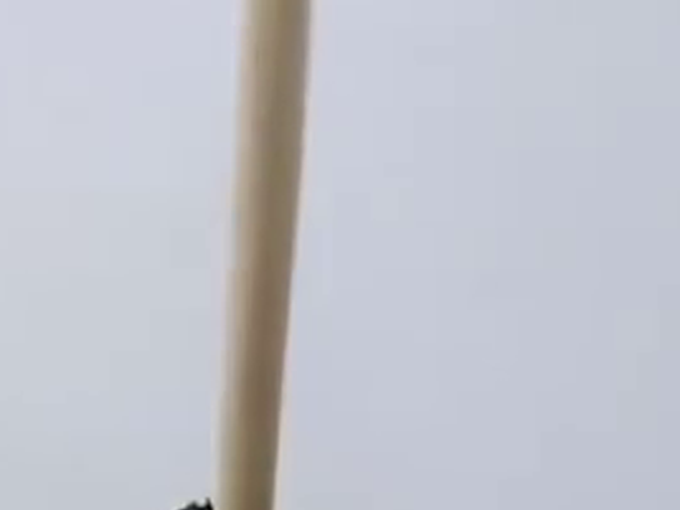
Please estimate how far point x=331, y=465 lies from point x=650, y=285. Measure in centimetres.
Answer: 17
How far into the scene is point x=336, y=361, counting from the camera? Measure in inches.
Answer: 21
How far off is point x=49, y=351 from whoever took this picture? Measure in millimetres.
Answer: 590
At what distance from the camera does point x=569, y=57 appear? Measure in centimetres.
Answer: 45
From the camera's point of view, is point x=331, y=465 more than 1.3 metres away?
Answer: no
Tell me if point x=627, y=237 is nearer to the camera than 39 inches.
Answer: yes
